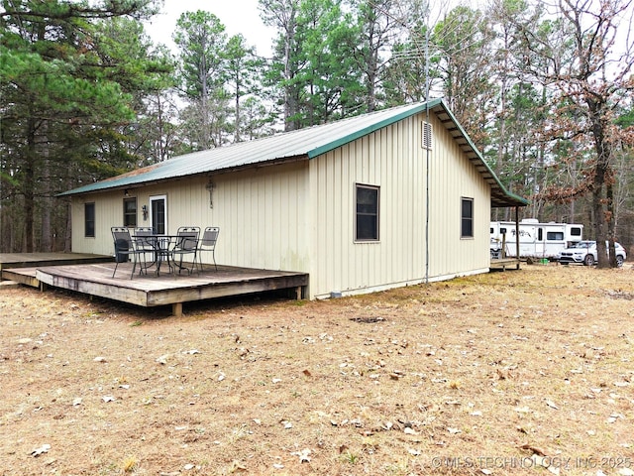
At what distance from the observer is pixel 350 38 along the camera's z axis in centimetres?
2047

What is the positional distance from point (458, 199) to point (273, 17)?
1858 cm

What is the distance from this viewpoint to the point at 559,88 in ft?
46.6

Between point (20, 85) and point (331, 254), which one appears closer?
point (331, 254)

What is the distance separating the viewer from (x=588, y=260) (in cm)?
1753

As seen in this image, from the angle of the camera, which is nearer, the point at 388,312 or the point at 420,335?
the point at 420,335

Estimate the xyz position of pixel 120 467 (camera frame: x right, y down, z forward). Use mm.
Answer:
(-1020, 1190, 2166)

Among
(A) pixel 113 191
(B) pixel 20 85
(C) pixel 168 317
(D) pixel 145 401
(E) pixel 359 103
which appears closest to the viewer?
(D) pixel 145 401

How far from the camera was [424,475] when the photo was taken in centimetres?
211

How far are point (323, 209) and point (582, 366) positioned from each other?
4.51m

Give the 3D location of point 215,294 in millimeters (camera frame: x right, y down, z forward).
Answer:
(-1503, 828, 6180)

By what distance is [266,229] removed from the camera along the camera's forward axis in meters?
7.88

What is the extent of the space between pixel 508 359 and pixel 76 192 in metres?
13.7

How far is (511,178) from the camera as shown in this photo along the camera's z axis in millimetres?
23984

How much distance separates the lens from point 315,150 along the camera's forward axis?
21.6 feet

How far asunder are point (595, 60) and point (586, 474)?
50.1 feet

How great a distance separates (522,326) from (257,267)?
4.71 metres

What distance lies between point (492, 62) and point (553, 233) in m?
8.55

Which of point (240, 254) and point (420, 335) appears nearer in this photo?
point (420, 335)

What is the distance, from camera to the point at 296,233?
24.1ft

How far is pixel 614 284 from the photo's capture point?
10109mm

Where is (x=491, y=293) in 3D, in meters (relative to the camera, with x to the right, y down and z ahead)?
(3.59, 1.13, 8.57)

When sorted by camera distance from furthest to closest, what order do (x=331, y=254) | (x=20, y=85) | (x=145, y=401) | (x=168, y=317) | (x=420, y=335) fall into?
(x=20, y=85) → (x=331, y=254) → (x=168, y=317) → (x=420, y=335) → (x=145, y=401)
